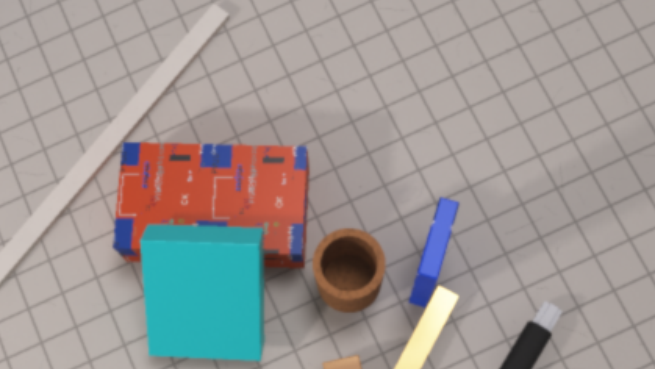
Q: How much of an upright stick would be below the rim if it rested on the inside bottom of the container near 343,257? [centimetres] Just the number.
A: 5
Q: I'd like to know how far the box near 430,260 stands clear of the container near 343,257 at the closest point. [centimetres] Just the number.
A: 2
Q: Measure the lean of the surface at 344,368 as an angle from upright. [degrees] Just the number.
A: 90
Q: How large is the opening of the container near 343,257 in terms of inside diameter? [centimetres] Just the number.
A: 3
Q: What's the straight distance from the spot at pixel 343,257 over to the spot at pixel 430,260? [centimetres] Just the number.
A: 10
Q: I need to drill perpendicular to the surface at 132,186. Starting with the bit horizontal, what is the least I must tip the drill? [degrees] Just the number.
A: 90
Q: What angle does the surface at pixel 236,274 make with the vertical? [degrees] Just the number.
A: 50
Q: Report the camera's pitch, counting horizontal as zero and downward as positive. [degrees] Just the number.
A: 73
